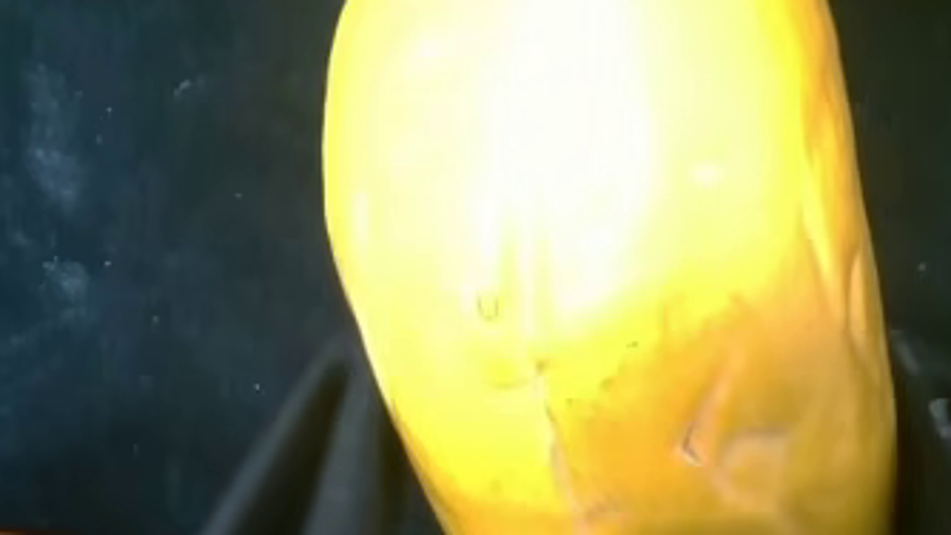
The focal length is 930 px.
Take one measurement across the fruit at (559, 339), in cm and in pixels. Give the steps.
Actual size ~ 5.6 cm
Edge pixels: (374, 370), (877, 286)
Apparent size = sqrt((877 - 374)**2 + (370 - 286)**2) = 510 px
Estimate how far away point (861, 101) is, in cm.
12.2
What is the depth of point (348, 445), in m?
0.108
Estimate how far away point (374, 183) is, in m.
0.096
